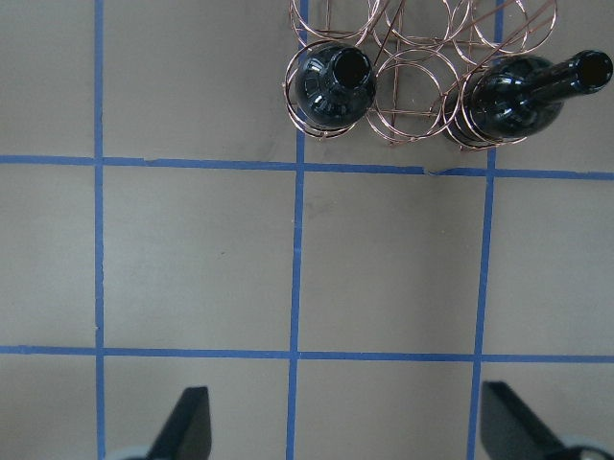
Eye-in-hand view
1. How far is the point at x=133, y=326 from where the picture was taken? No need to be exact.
approximately 0.56m
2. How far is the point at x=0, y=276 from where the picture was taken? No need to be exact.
approximately 0.55m
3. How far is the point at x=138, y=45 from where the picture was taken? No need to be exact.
approximately 0.52m
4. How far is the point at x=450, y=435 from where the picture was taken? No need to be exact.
approximately 0.58m
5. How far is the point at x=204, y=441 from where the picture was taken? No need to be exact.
approximately 0.14m
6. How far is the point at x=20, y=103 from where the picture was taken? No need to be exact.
approximately 0.53m
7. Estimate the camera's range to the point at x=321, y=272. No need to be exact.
approximately 0.56m
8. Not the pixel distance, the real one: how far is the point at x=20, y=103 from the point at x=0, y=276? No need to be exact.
approximately 0.21m
